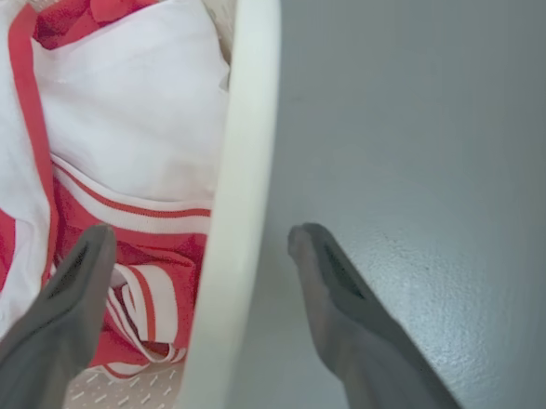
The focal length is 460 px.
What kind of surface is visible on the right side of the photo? A smooth, plain grey surface
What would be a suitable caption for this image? Gripper over the rim of a laundry-filled basket
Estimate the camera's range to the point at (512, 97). approximately 22.9 cm
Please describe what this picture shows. Red and white fabric with striped trim lies inside a pale container with a perforated interior, beside a plain grey surface, with two dark gripper fingers in the foreground.
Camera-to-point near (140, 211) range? approximately 18.0 cm
